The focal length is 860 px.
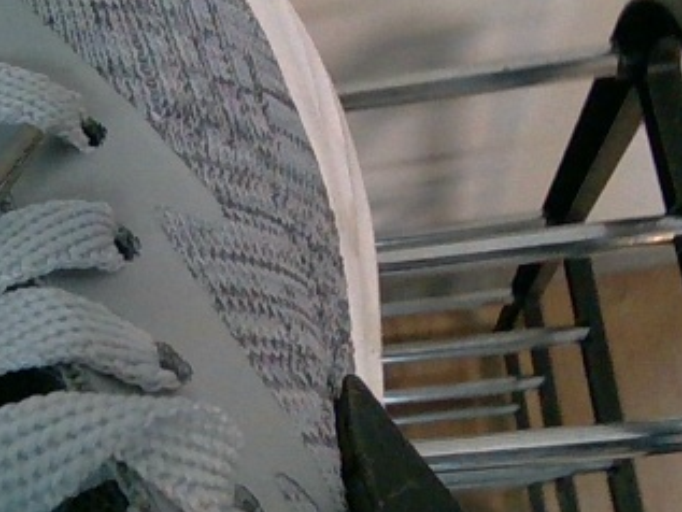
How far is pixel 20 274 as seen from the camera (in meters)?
0.070

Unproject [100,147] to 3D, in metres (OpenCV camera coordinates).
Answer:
(-0.025, -0.011, 0.085)

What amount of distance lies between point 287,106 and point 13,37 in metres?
0.038

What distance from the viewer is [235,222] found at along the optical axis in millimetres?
92

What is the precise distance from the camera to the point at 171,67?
0.099 metres

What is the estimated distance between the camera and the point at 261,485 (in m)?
0.074

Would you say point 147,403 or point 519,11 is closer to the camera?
point 147,403

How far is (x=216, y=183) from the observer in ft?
0.306

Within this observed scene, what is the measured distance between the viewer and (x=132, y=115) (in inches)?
3.59

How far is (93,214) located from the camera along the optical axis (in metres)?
0.076

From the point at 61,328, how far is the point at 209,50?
0.050 meters

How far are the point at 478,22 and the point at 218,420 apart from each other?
29.9 cm

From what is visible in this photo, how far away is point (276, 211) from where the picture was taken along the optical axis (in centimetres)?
9.9

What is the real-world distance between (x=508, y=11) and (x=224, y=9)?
24.8 centimetres

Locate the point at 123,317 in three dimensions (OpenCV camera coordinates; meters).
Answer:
(-0.019, 0.005, 0.075)

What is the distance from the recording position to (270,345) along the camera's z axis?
0.278 ft

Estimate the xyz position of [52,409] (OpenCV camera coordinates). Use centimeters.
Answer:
(-2.1, 1.1, 6.2)
